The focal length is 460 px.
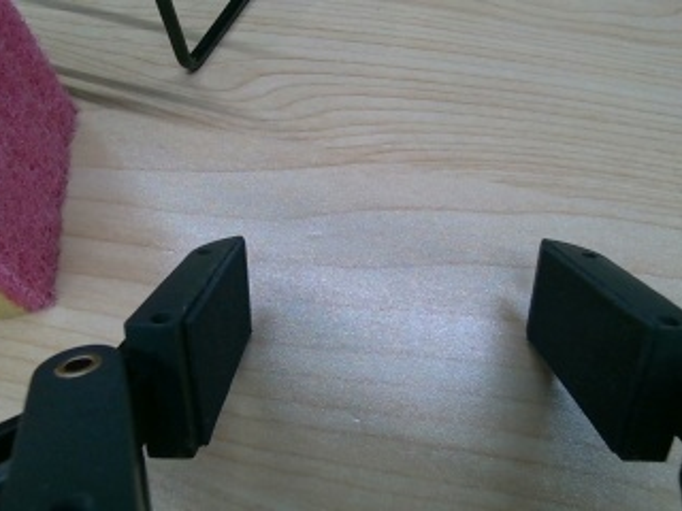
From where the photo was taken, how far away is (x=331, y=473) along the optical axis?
0.299 feet

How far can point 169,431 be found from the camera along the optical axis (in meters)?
0.068

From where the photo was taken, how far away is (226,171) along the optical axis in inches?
5.04

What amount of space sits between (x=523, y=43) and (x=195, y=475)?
0.158 m

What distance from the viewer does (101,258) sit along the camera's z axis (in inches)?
4.55

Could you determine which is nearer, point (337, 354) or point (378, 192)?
point (337, 354)

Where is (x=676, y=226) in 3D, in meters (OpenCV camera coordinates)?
(0.088, -0.008, 0.118)

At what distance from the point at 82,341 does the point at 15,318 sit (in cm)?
1.8

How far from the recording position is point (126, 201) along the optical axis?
0.124 m

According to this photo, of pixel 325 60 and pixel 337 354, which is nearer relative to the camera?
pixel 337 354

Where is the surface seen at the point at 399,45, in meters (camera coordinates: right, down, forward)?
(0.020, -0.070, 0.153)

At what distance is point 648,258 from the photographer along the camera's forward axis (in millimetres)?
113

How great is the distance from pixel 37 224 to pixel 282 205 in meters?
0.057

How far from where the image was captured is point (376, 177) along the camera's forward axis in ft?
0.415

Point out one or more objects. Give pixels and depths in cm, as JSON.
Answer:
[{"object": "rack", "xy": [192, 62], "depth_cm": 14.4}]

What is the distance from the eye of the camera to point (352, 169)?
0.128 meters

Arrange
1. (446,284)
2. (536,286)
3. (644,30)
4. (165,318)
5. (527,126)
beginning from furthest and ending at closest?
(644,30), (527,126), (446,284), (536,286), (165,318)

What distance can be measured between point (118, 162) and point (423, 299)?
0.092 m
